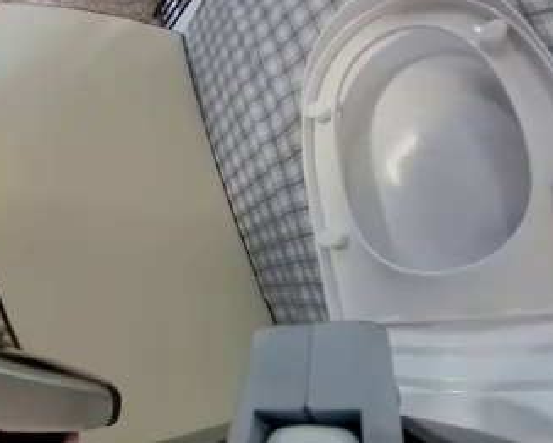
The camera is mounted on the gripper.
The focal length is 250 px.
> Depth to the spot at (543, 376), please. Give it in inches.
5.0 inches from the camera.
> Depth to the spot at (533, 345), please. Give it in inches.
6.2 inches from the camera.
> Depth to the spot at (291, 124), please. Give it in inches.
30.3 inches from the camera.
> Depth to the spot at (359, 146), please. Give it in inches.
15.0 inches from the camera.
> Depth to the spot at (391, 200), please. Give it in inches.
14.0 inches from the camera.
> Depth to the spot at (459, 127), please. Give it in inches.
11.2 inches from the camera.
